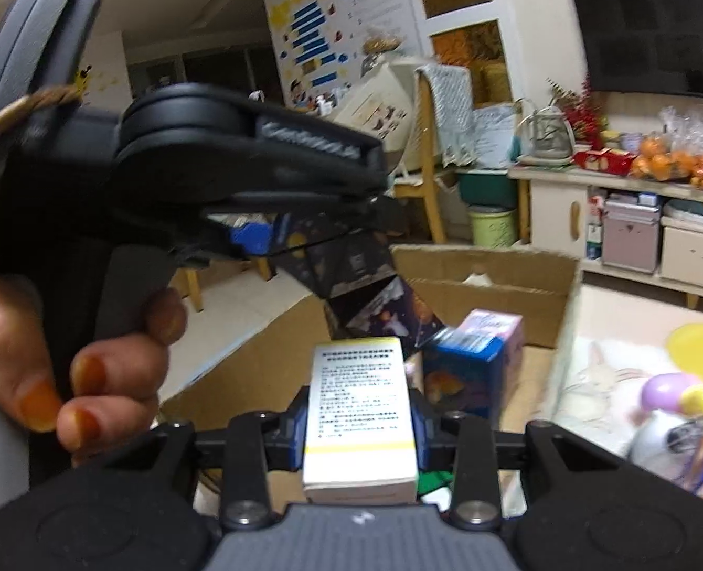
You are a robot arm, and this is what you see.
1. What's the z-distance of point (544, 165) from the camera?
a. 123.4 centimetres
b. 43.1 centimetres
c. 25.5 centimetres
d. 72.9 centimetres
a.
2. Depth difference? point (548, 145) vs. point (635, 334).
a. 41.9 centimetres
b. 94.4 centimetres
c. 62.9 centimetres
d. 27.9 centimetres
b.
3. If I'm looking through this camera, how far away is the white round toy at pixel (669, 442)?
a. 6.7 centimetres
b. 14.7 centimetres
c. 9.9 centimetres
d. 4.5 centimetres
b.
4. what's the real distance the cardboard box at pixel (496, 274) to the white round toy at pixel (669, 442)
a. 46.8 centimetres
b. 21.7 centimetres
b.
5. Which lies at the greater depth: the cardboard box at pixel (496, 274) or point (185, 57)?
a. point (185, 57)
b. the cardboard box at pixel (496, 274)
a.
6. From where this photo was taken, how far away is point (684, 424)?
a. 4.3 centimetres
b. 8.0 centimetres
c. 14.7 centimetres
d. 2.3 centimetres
c.
